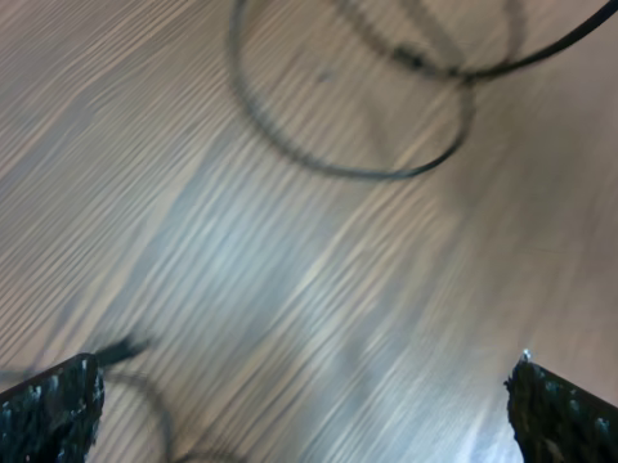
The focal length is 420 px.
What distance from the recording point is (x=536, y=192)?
350 millimetres

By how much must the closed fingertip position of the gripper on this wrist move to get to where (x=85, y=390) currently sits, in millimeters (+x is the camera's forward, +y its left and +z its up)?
(-8, 47, 1)

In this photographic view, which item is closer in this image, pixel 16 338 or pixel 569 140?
pixel 16 338

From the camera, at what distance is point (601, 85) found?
1.255 feet

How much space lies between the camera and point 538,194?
35.0cm

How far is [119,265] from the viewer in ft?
0.970

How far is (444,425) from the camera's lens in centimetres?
30.0

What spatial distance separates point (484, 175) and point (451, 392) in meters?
0.176

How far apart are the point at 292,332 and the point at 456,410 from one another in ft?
0.436

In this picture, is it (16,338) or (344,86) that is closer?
(16,338)

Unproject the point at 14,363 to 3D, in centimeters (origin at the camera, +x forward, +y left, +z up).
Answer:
(27.4, 19.3, -8.7)

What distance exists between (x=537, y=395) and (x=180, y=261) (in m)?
0.258

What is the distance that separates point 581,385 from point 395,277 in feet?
0.549

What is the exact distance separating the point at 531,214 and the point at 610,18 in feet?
0.752

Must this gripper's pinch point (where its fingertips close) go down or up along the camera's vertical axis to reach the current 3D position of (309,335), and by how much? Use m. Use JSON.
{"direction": "down", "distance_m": 0.041}

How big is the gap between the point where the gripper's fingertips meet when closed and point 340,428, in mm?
222

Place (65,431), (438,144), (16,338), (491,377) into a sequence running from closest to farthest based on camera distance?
(65,431)
(16,338)
(491,377)
(438,144)

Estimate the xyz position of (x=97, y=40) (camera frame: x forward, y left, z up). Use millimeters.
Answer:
(331, 168, 151)

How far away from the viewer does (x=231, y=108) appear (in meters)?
0.332

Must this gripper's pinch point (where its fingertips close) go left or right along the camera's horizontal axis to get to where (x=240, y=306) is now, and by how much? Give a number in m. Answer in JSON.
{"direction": "left", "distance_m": 0.049}

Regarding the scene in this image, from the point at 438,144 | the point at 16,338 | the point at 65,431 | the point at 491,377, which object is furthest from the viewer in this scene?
the point at 438,144

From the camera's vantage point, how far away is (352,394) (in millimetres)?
297

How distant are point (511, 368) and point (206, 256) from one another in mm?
244

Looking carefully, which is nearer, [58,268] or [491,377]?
[58,268]

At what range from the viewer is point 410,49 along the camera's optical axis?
1.196ft

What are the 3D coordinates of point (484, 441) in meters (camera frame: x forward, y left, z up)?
(0.301, -0.128, -0.153)

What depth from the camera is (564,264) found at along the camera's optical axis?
339mm
